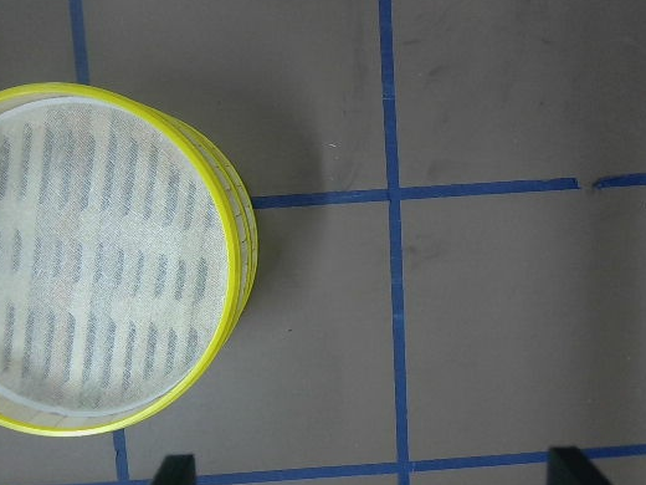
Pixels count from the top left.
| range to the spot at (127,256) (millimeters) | 388 |
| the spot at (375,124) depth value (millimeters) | 465 |
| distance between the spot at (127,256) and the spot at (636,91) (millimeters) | 417 |
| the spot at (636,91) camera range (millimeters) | 465 |
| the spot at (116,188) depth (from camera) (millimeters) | 383 |
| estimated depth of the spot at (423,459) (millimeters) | 501 |
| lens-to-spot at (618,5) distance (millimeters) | 456 |
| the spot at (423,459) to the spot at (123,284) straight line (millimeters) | 297 |
